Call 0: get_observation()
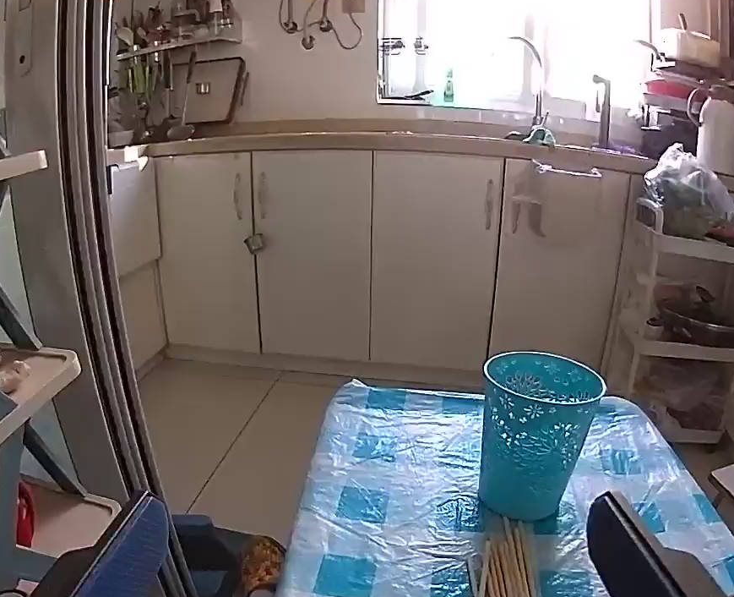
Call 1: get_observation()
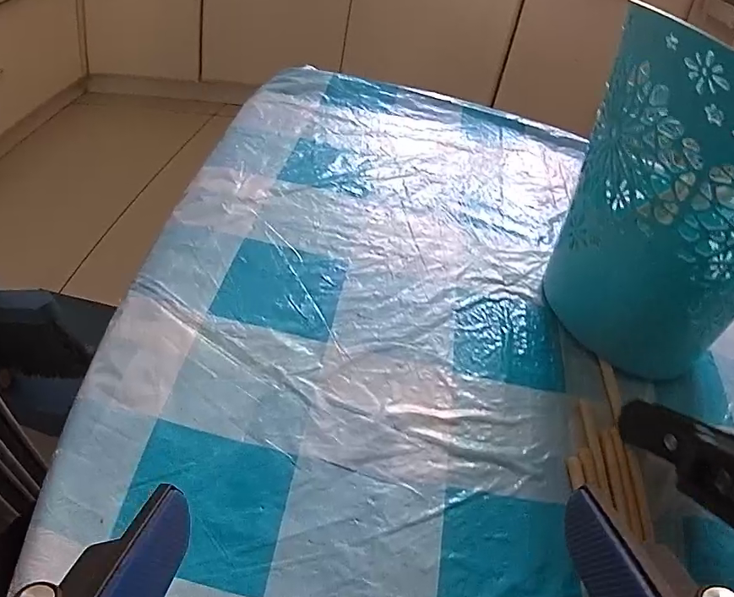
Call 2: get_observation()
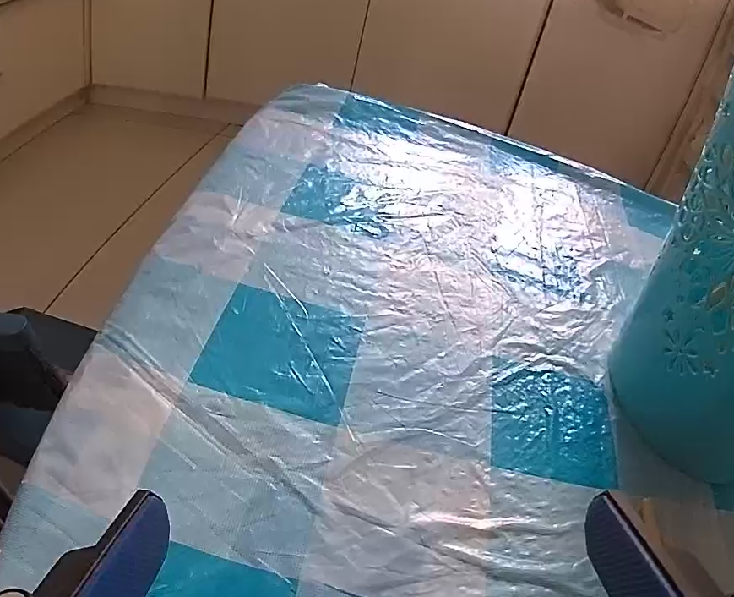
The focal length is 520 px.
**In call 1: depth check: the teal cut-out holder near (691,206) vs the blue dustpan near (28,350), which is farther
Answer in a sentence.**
The blue dustpan is the farther one.

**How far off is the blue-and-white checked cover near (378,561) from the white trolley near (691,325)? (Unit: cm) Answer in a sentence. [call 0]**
It comes to 111.3 centimeters.

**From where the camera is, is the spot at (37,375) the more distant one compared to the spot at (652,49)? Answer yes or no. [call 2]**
no

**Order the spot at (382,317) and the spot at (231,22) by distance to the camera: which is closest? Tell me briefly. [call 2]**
the spot at (382,317)

